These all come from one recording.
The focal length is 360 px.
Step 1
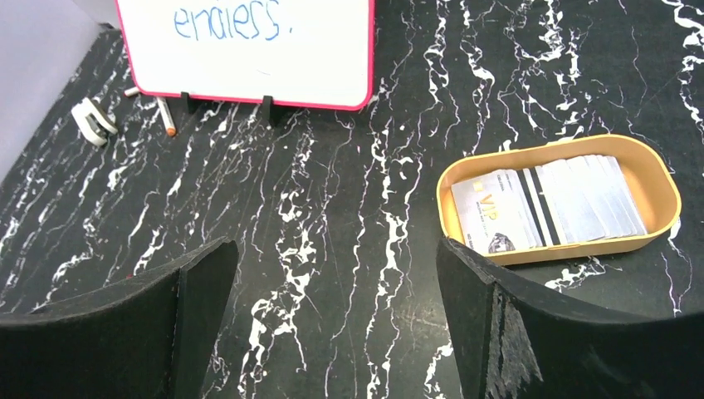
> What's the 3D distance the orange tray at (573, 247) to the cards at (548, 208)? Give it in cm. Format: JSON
{"answer_cm": 4.8}
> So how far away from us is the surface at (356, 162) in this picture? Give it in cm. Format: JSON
{"answer_cm": 43.8}
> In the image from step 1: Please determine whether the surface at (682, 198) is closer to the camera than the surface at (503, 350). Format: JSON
{"answer": false}
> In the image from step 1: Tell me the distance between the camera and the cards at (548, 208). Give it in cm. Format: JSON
{"answer_cm": 33.6}
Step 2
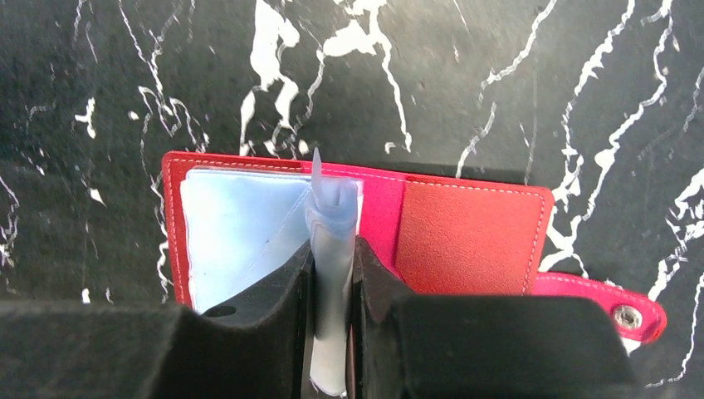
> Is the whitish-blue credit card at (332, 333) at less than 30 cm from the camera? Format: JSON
{"answer": true}
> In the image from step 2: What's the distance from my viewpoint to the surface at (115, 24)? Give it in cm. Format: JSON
{"answer_cm": 13.8}
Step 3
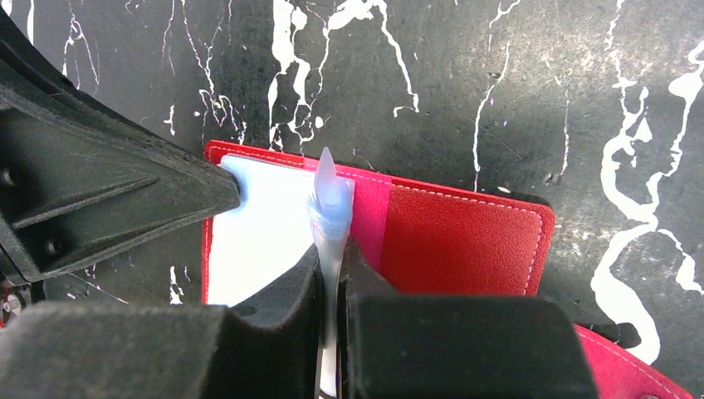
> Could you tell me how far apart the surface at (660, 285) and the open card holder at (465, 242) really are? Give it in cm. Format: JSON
{"answer_cm": 6.2}
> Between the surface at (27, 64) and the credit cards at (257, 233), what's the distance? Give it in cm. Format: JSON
{"answer_cm": 10.8}
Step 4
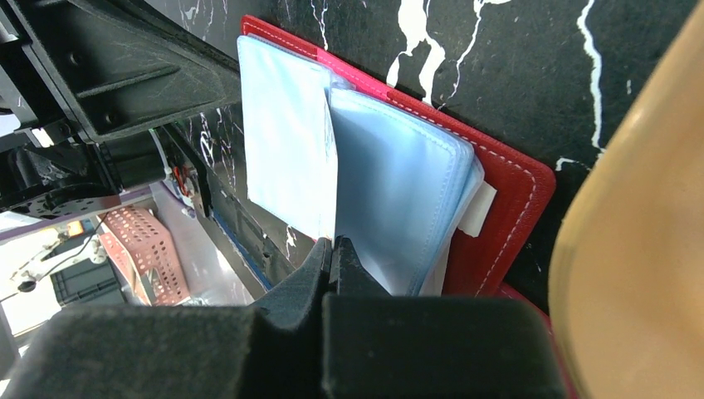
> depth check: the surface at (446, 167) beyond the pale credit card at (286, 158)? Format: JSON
{"answer": false}
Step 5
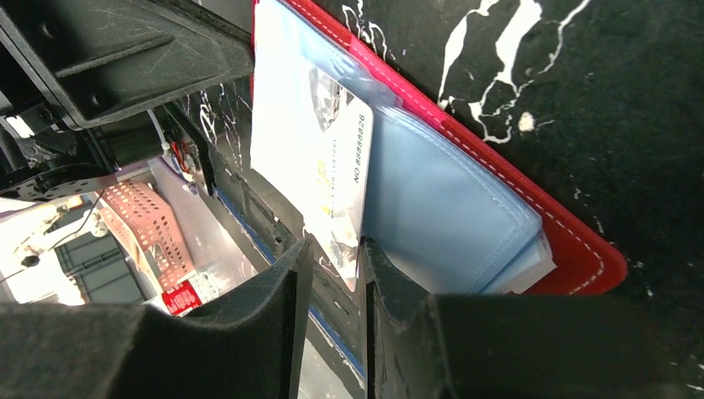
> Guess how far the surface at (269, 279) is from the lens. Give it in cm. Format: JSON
{"answer_cm": 9.6}
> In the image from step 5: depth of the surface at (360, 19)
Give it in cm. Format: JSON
{"answer_cm": 11.4}
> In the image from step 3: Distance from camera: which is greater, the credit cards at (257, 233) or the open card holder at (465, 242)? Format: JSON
{"answer": "credit cards"}
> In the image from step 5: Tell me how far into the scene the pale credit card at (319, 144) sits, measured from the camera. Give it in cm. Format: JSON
{"answer_cm": 14.1}
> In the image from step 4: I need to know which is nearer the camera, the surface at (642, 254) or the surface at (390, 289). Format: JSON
{"answer": "surface at (642, 254)"}
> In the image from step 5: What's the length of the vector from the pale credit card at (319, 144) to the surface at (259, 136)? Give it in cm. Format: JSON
{"answer_cm": 5.4}
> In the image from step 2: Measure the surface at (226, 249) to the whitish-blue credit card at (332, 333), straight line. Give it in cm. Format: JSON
{"answer_cm": 6.0}
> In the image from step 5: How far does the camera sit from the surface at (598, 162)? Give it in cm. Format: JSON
{"answer_cm": 7.8}
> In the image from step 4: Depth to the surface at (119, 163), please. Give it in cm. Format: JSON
{"answer_cm": 36.9}
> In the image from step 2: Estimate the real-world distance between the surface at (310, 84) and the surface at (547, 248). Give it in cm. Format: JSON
{"answer_cm": 12.4}
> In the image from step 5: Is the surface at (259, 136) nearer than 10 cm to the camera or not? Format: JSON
{"answer": false}
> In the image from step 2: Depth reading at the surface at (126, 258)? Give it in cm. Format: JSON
{"answer_cm": 17.1}
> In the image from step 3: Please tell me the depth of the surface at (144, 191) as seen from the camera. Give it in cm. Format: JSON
{"answer_cm": 14.9}
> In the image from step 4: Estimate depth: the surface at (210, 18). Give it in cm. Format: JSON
{"answer_cm": 21.2}
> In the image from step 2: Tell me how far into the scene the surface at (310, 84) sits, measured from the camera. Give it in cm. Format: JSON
{"answer_cm": 14.1}
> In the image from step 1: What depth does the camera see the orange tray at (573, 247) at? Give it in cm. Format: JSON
{"answer_cm": 30.1}
